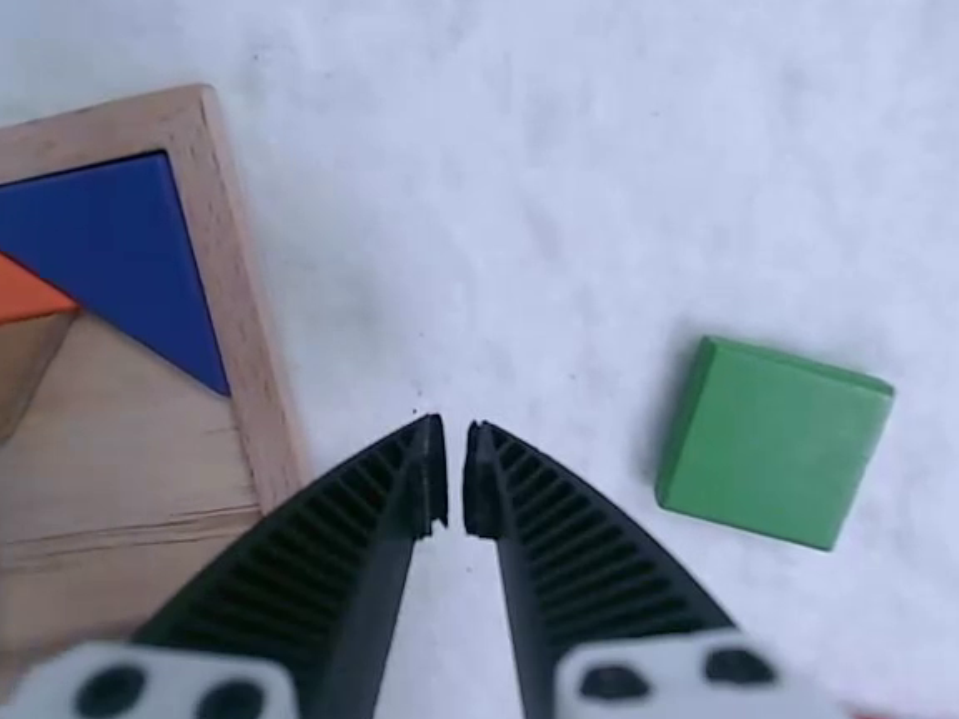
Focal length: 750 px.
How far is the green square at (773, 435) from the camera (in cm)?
14.8
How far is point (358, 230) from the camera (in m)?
0.15
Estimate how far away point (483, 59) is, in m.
0.14
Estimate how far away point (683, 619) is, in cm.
8.4
